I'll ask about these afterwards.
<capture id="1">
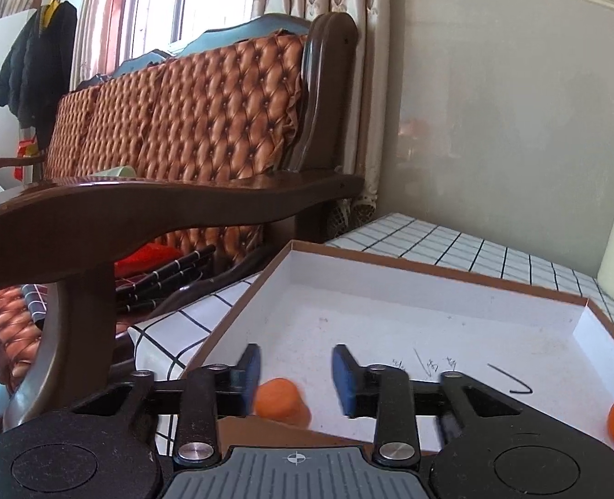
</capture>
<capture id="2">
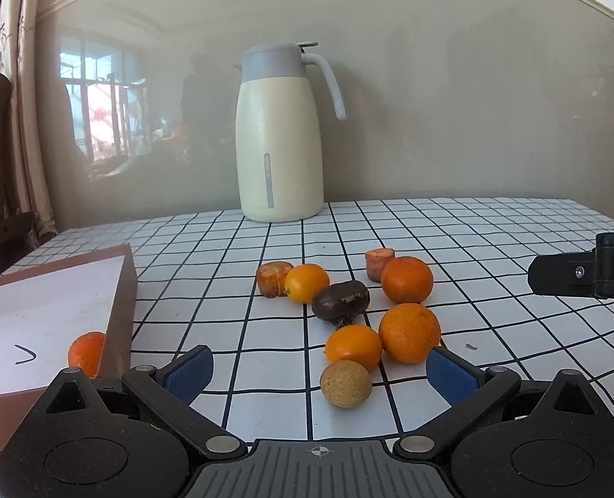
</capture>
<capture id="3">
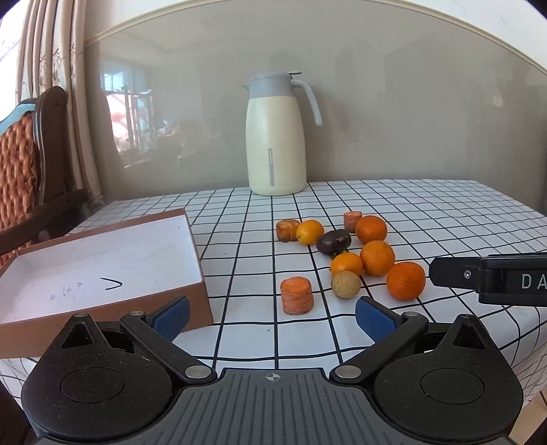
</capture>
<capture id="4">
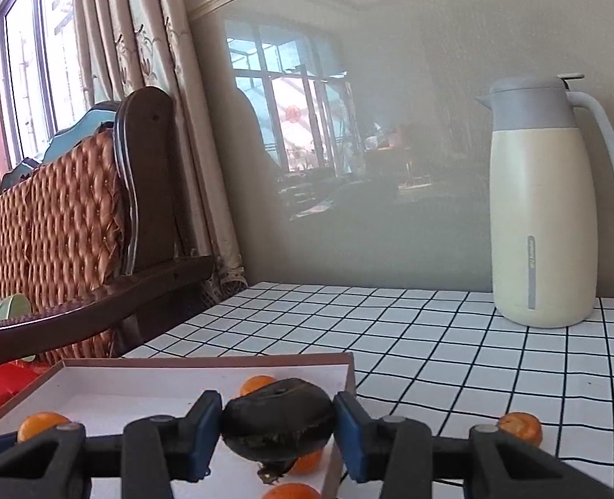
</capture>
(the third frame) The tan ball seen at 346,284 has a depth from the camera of 22.4 centimeters.
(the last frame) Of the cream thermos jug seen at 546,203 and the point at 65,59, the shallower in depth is the cream thermos jug seen at 546,203.
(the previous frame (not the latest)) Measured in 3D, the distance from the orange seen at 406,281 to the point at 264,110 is 42.5 centimeters.
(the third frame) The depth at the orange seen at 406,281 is 21.0 centimeters.
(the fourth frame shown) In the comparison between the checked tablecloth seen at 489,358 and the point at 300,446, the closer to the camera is the point at 300,446.
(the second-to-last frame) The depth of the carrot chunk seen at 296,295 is 21.4 centimeters.
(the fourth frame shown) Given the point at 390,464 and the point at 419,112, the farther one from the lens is the point at 419,112.
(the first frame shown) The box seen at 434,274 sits 30.6 centimeters from the camera.
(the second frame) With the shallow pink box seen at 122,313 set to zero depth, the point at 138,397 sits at -14.3 centimeters.
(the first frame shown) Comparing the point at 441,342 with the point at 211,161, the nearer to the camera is the point at 441,342.
